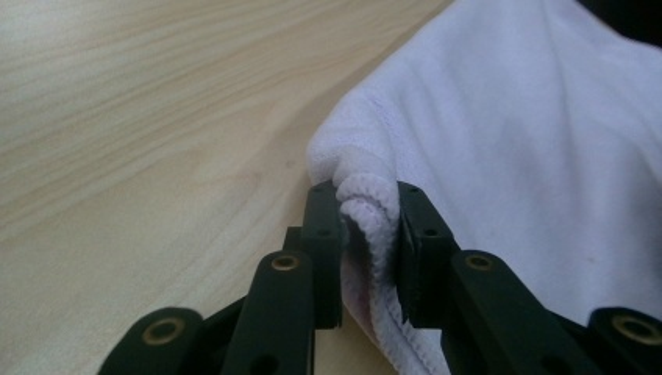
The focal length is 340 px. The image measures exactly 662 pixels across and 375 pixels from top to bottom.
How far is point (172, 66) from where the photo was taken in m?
0.141

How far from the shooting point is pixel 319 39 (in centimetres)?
18.3

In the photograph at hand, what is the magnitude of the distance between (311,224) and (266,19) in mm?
139

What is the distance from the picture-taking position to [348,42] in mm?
191

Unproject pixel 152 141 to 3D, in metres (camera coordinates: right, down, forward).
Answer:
(-0.065, -0.017, 0.122)

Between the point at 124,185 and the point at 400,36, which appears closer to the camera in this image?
the point at 124,185

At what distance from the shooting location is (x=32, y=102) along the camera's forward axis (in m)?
0.114

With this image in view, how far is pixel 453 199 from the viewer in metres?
0.154

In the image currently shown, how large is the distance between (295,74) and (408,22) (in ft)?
0.351

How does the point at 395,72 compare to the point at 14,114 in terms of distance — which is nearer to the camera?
the point at 14,114

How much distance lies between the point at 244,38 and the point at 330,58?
4.4 cm

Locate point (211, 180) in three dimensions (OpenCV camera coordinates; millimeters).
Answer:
(-44, -3, 123)

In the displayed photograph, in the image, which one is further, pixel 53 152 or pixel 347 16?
pixel 347 16

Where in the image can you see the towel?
[548,157]

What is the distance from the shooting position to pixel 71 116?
116 millimetres

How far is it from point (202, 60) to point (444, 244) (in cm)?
13.0

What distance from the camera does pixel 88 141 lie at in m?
0.114

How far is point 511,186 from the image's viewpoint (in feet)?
0.561
